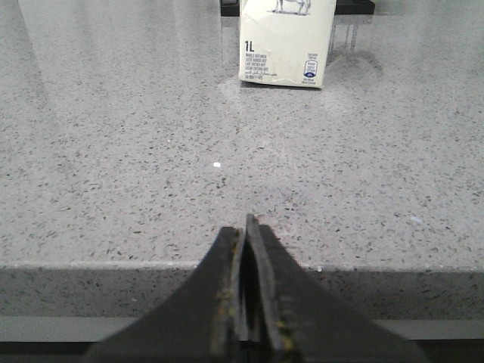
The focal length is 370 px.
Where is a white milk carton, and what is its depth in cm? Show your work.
Pixel: (284, 33)
Edge pixels: (239, 41), (328, 43)
Size in the image = √((328 − 239)² + (43 − 41)²) = 89 px
Actual size ≈ 7.1 cm
Depth = focal length × actual size ÷ size in the image = 370 × 7.1 ÷ 89 = 29.5 cm
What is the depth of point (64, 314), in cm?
17.7
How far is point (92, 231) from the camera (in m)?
0.182
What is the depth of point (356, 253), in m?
0.169
